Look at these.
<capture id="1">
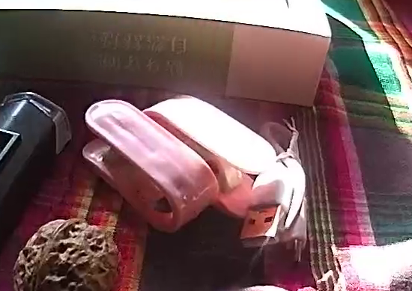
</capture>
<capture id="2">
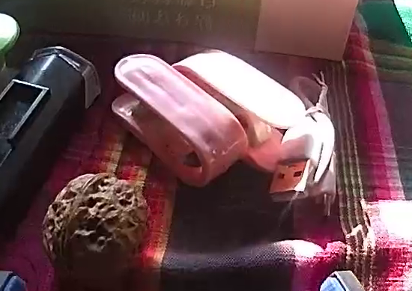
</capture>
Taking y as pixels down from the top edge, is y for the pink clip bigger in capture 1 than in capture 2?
Yes

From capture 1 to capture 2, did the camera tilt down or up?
Down

